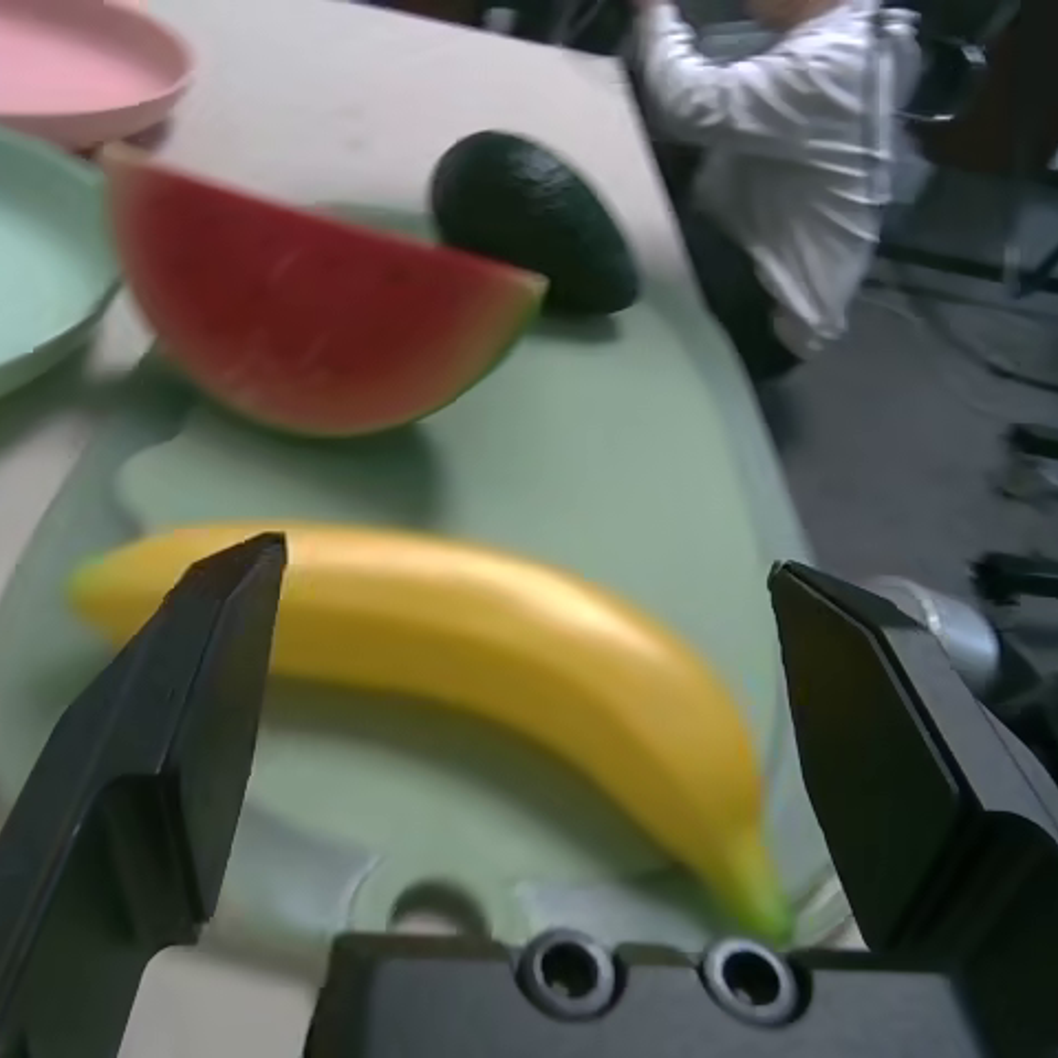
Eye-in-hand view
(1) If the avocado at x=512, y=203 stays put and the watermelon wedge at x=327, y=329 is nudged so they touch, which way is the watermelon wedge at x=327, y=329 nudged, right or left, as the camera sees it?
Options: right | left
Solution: right
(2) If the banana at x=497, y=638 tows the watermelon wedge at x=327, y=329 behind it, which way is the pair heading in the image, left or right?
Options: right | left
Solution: right
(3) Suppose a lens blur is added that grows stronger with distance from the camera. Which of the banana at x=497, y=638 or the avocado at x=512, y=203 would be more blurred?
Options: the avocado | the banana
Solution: the avocado
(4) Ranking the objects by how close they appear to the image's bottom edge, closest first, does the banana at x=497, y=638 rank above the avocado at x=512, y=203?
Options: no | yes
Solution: yes
